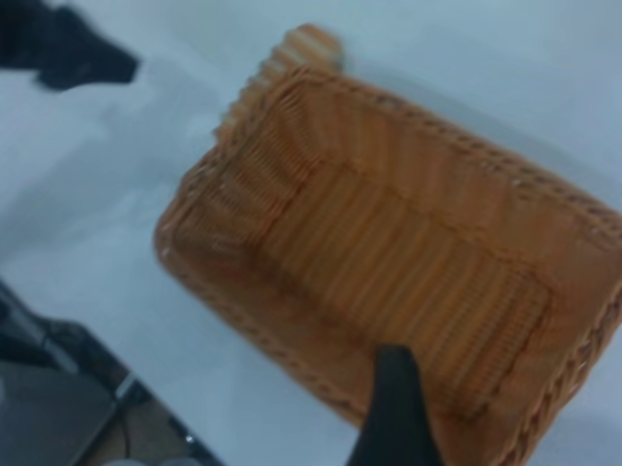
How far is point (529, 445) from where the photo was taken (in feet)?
1.092

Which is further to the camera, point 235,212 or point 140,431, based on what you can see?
point 140,431

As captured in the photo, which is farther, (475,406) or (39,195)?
(39,195)

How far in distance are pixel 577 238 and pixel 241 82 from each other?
33.1cm

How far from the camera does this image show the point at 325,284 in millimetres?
476

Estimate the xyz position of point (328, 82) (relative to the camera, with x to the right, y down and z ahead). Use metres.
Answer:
(0.017, -0.116, 0.439)

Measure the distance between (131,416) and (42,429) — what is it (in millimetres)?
232

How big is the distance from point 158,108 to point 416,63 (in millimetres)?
248

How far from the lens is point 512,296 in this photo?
0.440m

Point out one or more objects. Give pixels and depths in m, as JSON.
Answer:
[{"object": "basket", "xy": [389, 252], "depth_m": 0.472}, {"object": "bread", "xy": [292, 54], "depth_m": 0.523}]

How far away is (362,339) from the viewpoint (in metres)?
0.457

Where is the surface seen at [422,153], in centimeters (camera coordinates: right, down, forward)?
(8.5, -6.2, 43.4)

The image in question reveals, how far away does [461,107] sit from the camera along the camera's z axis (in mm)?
503

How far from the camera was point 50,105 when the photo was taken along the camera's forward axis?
2.011ft

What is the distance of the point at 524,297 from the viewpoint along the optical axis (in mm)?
438

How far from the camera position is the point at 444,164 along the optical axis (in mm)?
428

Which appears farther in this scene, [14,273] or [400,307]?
[14,273]

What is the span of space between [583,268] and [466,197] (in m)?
0.094
